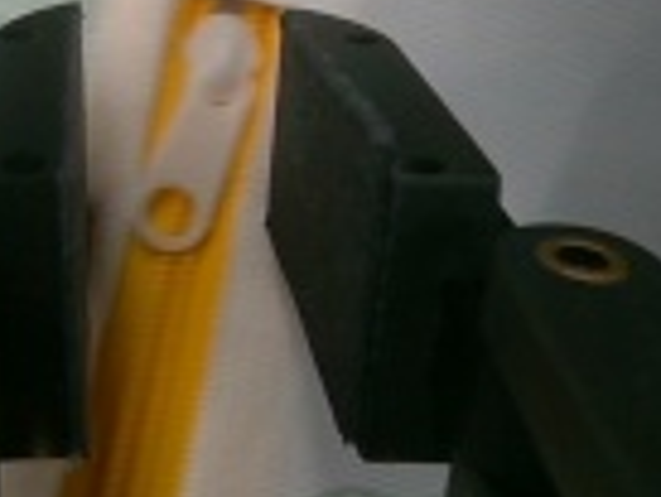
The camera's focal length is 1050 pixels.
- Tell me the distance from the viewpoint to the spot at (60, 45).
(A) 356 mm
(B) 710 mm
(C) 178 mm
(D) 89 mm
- (D) 89 mm
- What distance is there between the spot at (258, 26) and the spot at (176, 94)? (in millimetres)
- 13 mm
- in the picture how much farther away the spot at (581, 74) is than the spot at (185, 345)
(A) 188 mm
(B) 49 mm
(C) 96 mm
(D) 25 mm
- (D) 25 mm
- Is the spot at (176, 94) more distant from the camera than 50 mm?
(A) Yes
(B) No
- (A) Yes
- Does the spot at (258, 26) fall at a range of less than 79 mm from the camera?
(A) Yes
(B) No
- (B) No
